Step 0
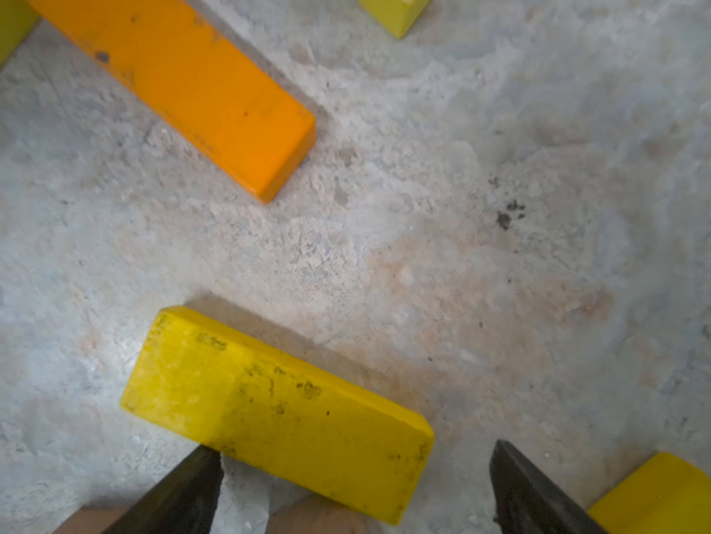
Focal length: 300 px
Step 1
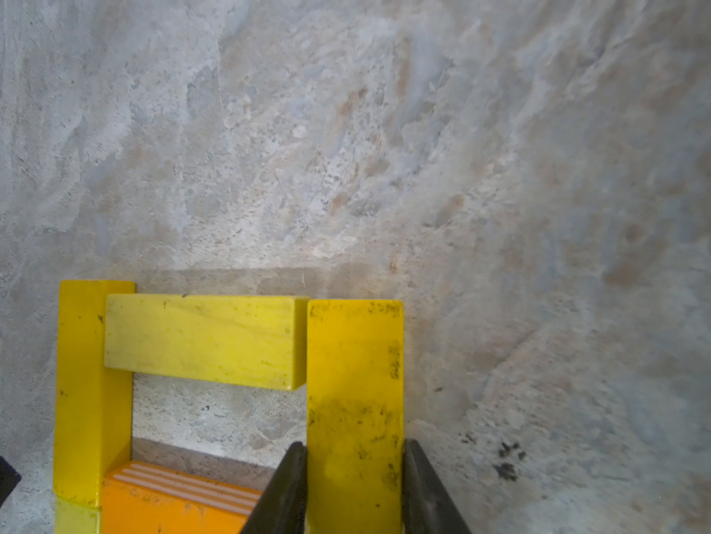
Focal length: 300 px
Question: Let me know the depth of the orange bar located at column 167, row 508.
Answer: About 110 mm.

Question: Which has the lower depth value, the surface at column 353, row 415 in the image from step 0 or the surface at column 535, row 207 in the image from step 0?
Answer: The surface at column 353, row 415 in the image from step 0.

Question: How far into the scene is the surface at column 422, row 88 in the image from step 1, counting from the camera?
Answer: About 109 mm.

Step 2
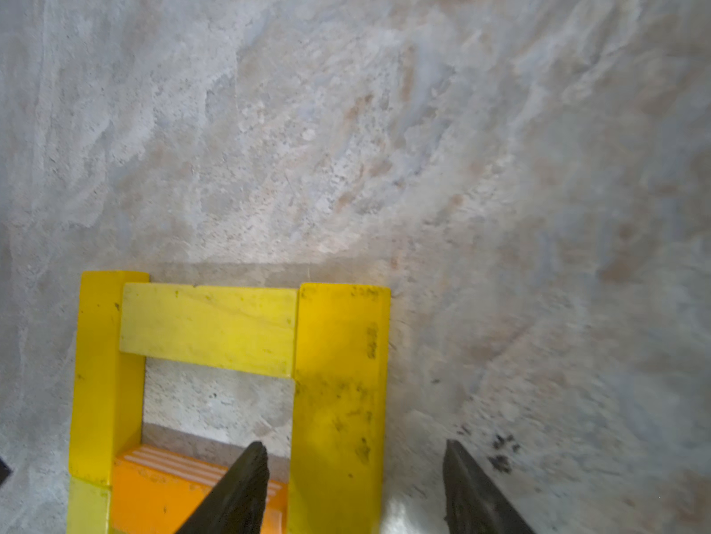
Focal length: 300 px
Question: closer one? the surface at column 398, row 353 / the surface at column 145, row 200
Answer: The surface at column 398, row 353.

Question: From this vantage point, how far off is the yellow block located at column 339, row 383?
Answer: About 99 mm.

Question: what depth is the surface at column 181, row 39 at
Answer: About 162 mm.

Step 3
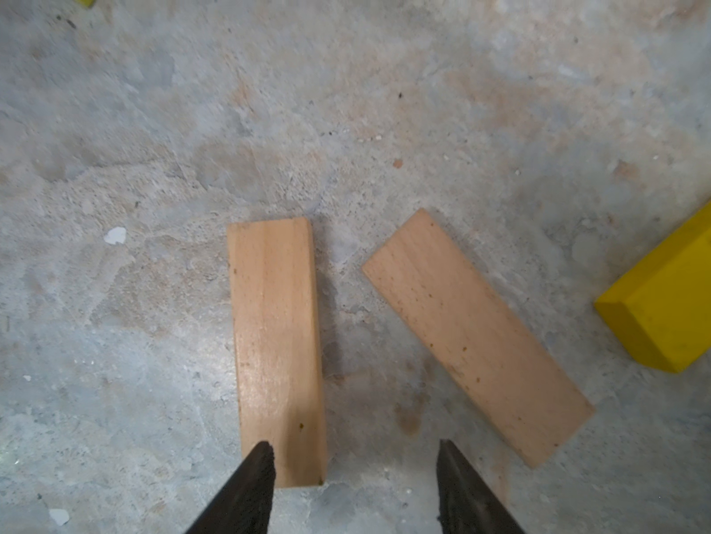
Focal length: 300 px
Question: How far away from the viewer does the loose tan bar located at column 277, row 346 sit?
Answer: About 106 mm.

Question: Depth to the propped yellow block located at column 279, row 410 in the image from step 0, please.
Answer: About 86 mm.

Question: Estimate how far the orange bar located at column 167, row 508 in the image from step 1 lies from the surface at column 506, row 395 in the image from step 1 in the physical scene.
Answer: About 131 mm.

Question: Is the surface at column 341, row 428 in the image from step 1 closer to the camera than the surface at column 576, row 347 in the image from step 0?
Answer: Yes.

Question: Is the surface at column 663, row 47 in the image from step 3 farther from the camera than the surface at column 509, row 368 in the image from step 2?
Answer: Yes.

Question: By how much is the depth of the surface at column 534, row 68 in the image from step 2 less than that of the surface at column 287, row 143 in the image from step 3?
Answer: 20 mm.

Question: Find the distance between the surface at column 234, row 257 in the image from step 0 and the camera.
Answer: About 103 mm.

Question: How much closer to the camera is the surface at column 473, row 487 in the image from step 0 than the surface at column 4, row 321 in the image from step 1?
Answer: 68 mm.

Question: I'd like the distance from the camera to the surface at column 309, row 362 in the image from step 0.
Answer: About 104 mm.

